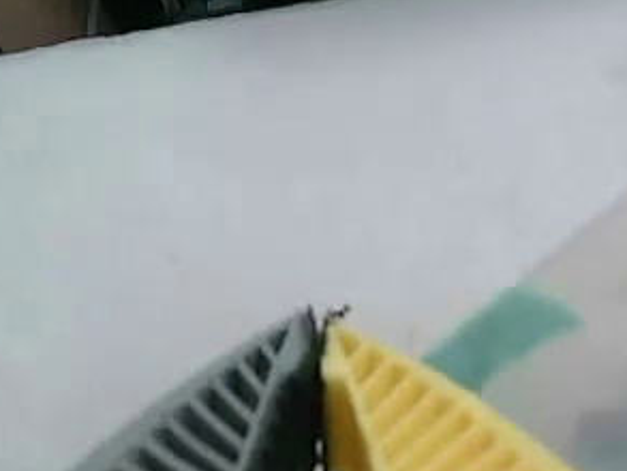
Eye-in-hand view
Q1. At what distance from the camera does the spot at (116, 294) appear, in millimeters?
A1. 374

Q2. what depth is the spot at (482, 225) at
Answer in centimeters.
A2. 36

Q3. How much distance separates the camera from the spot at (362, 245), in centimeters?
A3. 37

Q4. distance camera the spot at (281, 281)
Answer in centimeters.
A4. 36

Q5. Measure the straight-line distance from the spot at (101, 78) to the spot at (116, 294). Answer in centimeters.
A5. 15

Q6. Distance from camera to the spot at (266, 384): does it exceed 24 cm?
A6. No

